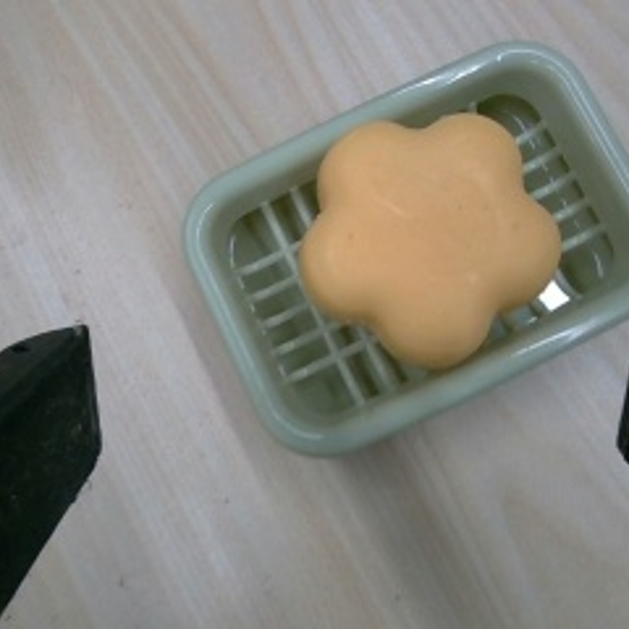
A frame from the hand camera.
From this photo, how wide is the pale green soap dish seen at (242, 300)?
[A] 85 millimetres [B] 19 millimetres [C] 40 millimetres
[A] 85 millimetres
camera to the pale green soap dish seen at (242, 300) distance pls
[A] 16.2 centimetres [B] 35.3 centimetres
[A] 16.2 centimetres
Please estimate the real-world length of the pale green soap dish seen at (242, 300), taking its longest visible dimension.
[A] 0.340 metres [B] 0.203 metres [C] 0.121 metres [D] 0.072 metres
[C] 0.121 metres
